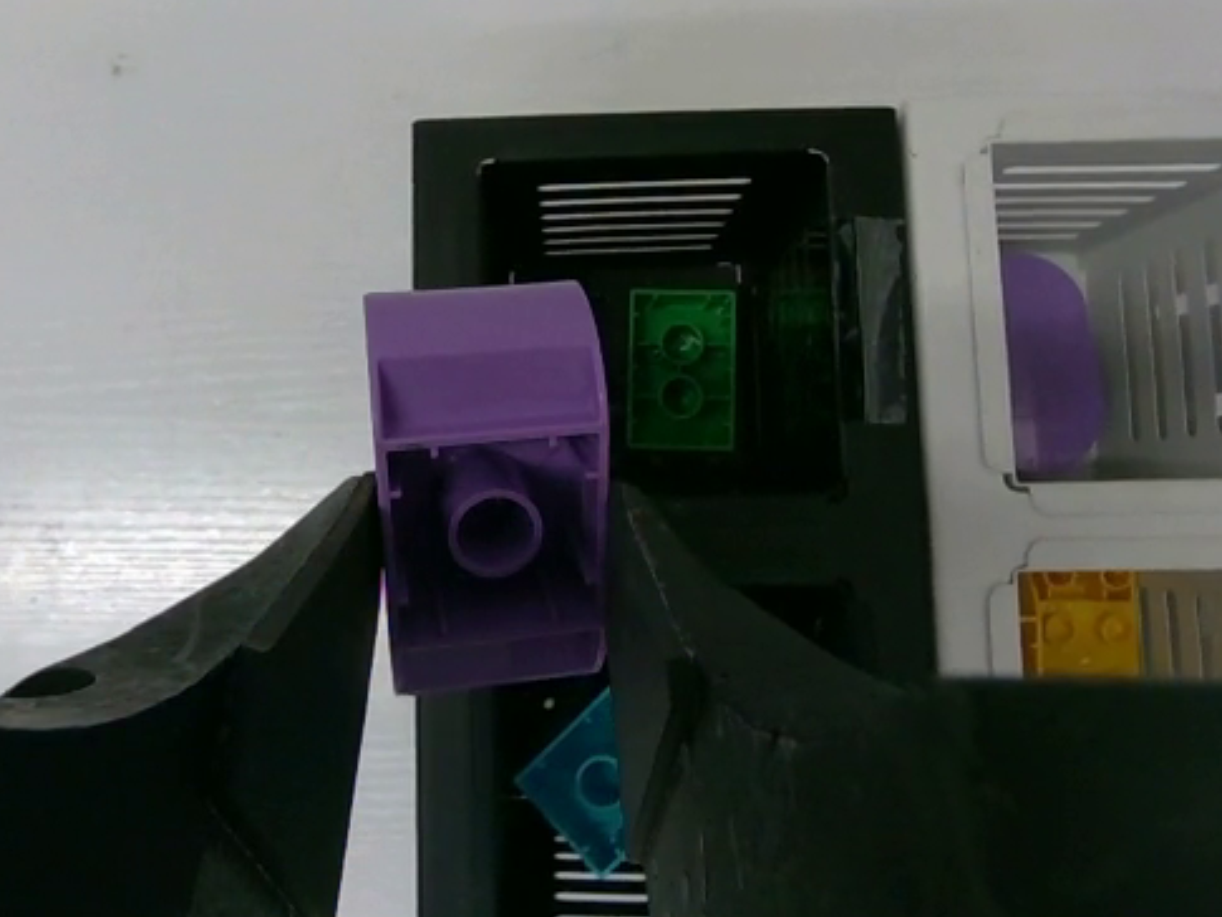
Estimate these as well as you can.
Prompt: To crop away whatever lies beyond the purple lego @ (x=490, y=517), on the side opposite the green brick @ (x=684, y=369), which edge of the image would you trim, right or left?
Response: Left.

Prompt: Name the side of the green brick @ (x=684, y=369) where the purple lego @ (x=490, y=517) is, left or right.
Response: Left.

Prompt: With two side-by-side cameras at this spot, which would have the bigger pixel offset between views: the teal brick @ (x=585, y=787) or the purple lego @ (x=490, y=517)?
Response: The purple lego.

